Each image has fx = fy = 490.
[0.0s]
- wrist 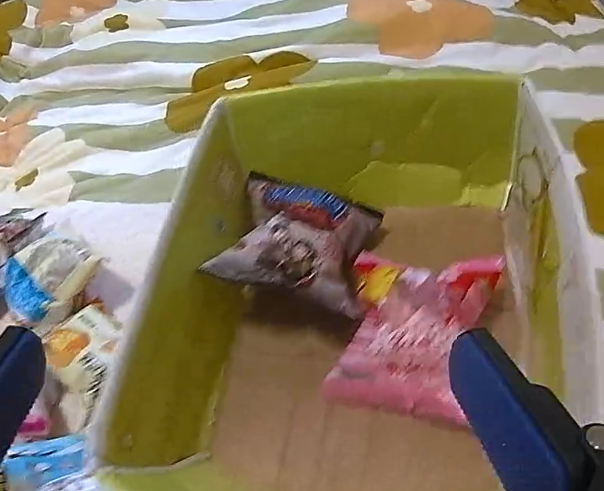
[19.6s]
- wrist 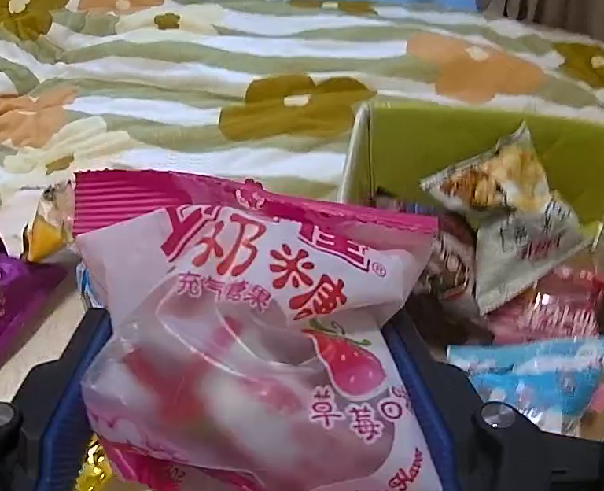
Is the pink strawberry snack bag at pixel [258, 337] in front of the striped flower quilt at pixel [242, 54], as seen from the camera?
yes

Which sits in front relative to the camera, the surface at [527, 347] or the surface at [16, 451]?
surface at [16, 451]

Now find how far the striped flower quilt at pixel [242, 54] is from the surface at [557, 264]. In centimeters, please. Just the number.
86.6

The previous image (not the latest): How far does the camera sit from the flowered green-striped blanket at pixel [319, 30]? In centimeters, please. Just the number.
91.6

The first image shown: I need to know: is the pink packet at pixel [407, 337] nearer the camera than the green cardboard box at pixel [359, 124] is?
yes

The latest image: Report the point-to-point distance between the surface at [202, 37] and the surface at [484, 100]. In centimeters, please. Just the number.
65.5

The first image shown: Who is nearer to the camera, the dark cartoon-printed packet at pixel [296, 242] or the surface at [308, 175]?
dark cartoon-printed packet at pixel [296, 242]

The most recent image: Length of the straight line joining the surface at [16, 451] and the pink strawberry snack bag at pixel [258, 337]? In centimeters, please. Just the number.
4.9

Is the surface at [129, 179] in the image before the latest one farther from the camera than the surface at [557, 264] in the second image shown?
yes

